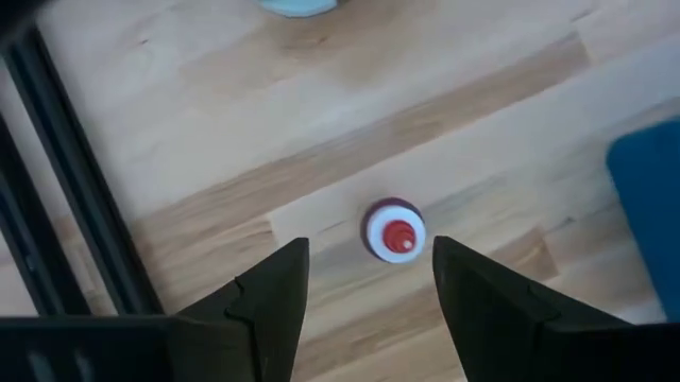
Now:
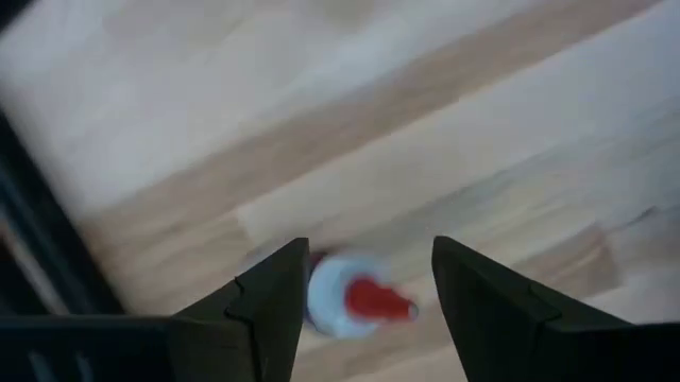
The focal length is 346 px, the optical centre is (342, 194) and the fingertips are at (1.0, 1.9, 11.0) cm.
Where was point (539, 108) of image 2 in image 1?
[491, 145]
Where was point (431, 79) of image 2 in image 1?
[416, 123]
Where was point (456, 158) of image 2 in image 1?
[434, 178]
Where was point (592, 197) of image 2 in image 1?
[531, 208]
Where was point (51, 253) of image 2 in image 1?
[110, 249]
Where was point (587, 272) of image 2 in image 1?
[533, 263]
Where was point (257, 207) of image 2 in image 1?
[281, 213]
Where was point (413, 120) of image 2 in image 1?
[402, 151]
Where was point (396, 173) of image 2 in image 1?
[391, 188]
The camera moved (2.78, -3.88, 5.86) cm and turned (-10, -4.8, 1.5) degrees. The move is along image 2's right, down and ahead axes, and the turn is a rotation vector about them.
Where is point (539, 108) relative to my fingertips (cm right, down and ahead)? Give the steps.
Same point in image 1: (491, 145)
Lens distortion: small
Without the rotation = (491, 145) rotated by (10, 4.8, -1.5) degrees = (532, 73)
Shift in y = 73 - 108 = -35 px
Pixels from centre = 73 - 194 = -121 px
Depth = (focal length * move down - pixels from centre * move ahead) / shift = (346 * (-3.88) - (-121) * 5.86) / (-35) = (-1342.48 - (-709.06)) / (-35) = -633.42 / (-35) = 18.1 cm
Right of the camera: about 10.5 cm
Down from the camera: about -4.5 cm
From the fingertips = (right, down, depth) - fingertips = (10.5, -4.5, 18.1) - (1.0, 1.9, 11.0) = (9.5, -6.4, 7.1) cm
Between the fingers? no
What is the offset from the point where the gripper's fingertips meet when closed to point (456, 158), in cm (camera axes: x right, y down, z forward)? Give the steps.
Same point in image 1: (434, 178)
Lens distortion: small
Without the rotation = (434, 178) rotated by (10, 4.8, -1.5) degrees = (467, 112)
Shift in y = 112 - 158 = -46 px
Pixels from centre = 112 - 194 = -82 px
Depth = (focal length * move down - pixels from centre * move ahead) / shift = (346 * (-3.88) - (-82) * 5.86) / (-46) = (-1342.48 - (-480.52)) / (-46) = -861.96 / (-46) = 18.7 cm
Right of the camera = (x - centre x) * depth / focal length = (456 - 342) * 18.7 / 346 = 6.2 cm
Down from the camera = (y - centre y) * depth / focal length = (158 - 194) * 18.7 / 346 = -1.9 cm
From the fingertips = (right, down, depth) - fingertips = (6.2, -1.9, 18.7) - (1.0, 1.9, 11.0) = (5.2, -3.8, 7.7) cm
Between the fingers? no
